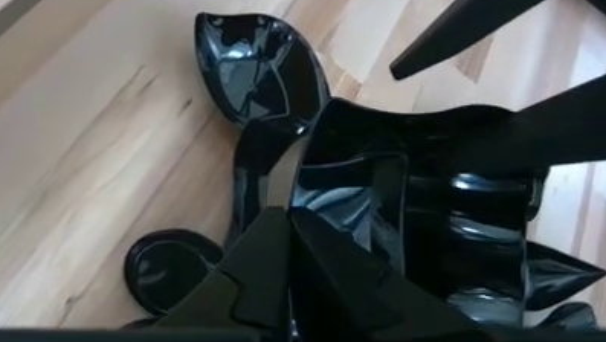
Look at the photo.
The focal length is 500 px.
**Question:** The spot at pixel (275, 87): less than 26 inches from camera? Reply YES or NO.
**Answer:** YES.

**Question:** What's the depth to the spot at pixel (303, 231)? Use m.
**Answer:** 0.093 meters.

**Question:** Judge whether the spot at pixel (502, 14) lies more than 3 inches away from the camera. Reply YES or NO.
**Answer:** YES.

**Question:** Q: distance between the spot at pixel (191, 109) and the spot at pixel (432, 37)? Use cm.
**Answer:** 20.6 centimeters.

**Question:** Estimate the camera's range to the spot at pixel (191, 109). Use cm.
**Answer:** 30.7 centimeters.

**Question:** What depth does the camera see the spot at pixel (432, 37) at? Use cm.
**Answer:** 12.8 centimeters.

